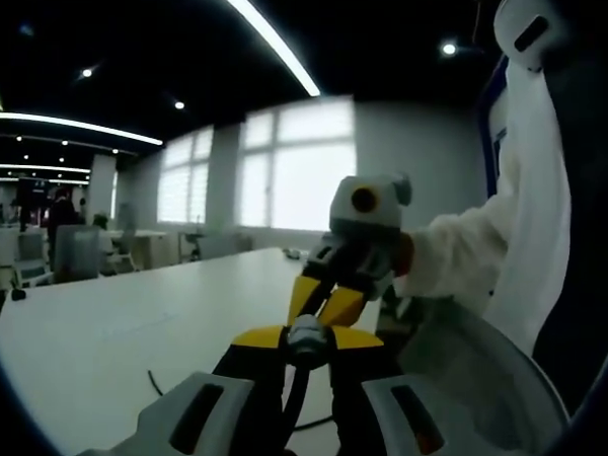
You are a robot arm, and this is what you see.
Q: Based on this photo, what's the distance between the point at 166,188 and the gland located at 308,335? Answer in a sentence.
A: From the point at 166,188 to the gland located at 308,335 it is 4.528 metres.
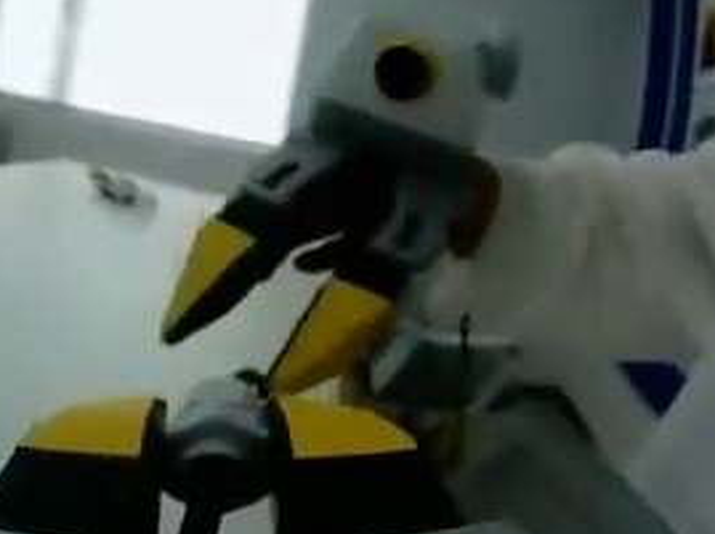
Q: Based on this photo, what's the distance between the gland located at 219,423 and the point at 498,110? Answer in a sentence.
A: From the gland located at 219,423 to the point at 498,110 it is 2.410 metres.
